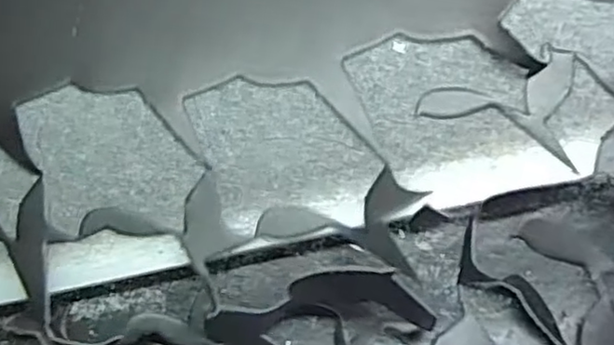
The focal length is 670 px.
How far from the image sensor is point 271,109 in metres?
0.46

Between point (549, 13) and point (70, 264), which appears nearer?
point (70, 264)

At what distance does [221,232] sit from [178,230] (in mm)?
29

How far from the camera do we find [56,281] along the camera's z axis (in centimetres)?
42.3

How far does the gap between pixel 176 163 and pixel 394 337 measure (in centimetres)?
19.2

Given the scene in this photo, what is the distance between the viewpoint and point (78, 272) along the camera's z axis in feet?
1.41

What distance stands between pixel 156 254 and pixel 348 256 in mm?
135

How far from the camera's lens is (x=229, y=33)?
1.514 ft

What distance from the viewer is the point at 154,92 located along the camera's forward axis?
45.3 cm

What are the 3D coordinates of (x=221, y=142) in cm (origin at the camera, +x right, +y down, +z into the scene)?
(-5.8, -2.0, 45.0)

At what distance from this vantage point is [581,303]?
1.572ft

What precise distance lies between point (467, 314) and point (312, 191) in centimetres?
13.8

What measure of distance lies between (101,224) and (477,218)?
257 millimetres

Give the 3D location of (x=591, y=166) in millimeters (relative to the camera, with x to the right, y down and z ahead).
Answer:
(177, -2, 460)

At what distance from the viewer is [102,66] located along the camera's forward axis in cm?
45.4

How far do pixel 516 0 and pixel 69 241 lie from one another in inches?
13.19

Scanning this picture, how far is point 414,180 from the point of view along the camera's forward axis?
1.483 feet

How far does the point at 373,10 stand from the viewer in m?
0.47

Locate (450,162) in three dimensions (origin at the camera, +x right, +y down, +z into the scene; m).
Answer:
(0.091, -0.006, 0.458)
